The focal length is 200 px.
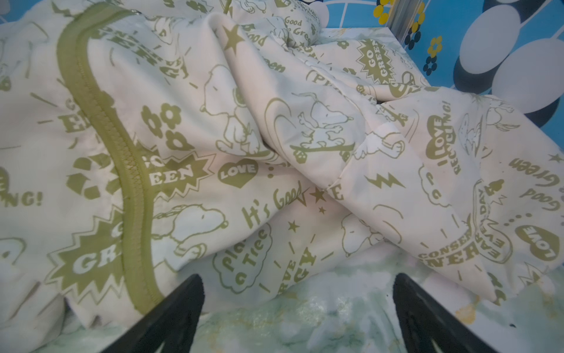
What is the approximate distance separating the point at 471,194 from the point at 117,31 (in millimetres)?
292

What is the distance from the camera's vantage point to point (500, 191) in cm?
20.4

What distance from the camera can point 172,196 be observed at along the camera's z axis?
5.38 inches

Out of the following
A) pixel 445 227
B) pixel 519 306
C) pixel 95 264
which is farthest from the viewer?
pixel 519 306

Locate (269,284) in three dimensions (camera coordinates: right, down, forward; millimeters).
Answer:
(-19, 72, 135)

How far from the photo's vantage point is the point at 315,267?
0.468ft

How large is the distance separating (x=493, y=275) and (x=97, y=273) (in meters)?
0.289

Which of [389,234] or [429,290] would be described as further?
[429,290]

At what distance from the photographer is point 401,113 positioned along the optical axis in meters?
0.163

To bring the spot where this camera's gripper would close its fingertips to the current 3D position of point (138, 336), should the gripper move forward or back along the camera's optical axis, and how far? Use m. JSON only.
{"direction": "back", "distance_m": 0.033}

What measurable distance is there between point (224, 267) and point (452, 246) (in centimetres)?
15.5

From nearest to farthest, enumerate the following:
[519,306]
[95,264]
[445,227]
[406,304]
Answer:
[406,304] < [95,264] < [445,227] < [519,306]

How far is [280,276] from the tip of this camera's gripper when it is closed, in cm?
4.8

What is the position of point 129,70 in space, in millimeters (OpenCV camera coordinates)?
(-95, -53, 110)

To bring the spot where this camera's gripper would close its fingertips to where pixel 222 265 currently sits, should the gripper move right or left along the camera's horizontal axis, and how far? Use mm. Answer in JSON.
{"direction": "left", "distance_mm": 44}

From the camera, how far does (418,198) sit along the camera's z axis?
138mm

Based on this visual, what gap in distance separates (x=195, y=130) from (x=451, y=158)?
19.4 centimetres

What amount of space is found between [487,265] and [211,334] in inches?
9.32

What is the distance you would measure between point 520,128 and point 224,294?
0.329 metres

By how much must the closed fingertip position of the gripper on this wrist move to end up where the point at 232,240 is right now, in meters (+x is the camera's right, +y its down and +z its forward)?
(-0.036, -0.013, 0.018)

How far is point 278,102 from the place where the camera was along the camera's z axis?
0.385 feet

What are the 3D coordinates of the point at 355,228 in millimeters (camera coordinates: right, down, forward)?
(45, 41, 152)

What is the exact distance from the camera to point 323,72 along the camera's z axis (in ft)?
0.552

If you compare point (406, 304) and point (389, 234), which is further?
point (389, 234)

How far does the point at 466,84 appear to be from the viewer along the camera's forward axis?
1.022 feet

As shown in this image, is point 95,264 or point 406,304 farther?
point 95,264

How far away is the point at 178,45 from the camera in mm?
127
